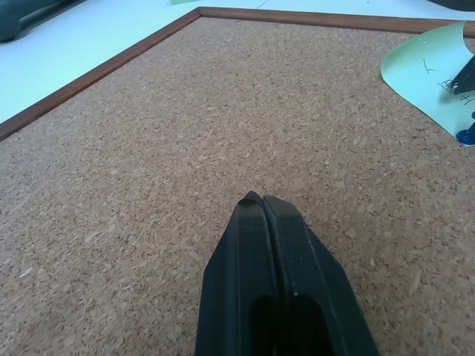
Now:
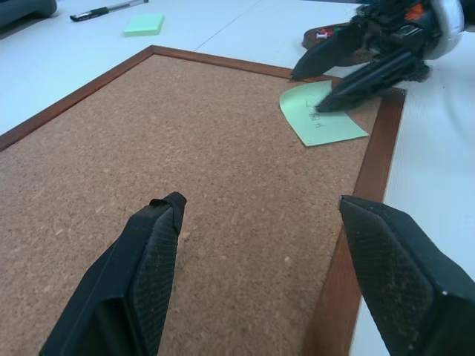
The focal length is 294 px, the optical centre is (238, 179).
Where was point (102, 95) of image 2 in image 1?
[131, 68]
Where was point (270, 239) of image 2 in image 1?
[396, 341]
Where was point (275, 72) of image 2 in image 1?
[371, 24]
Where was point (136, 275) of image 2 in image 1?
on the gripper
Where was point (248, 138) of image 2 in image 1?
[334, 123]
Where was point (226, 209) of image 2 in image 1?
hidden
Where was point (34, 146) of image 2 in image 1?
[37, 135]
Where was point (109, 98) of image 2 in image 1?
[138, 71]
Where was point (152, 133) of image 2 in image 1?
[185, 116]
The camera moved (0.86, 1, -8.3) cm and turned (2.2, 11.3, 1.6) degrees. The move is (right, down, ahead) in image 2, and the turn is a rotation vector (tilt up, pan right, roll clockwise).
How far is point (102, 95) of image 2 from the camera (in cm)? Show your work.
Same point in image 1: (131, 68)
Lens distortion: small
Corrected for the turn = (131, 68) rotated by (-2.2, -11.3, -1.6) degrees = (58, 75)
Disparity in x = 58 - 102 = -44 px
Pixels from centre = 58 - 238 = -180 px
Depth = (focal length * move right - pixels from centre * move ahead) / disparity = (294 * 0.86 - (-180) * (-8.3)) / (-44) = (252.84 - 1494) / (-44) = -1241.16 / (-44) = 28.2 cm
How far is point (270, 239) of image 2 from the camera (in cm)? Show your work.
Same point in image 1: (396, 341)
Lens distortion: small
Corrected for the turn = (396, 341) rotated by (-2.2, -11.3, -1.6) degrees = (334, 339)
Disparity in y = 339 - 239 = 100 px
Pixels from centre = 339 - 179 = 160 px
Depth = (focal length * move down - pixels from centre * move ahead) / disparity = (294 * 1 - 160 * (-8.3)) / 100 = (294 - (-1328)) / 100 = 1622 / 100 = 16.2 cm
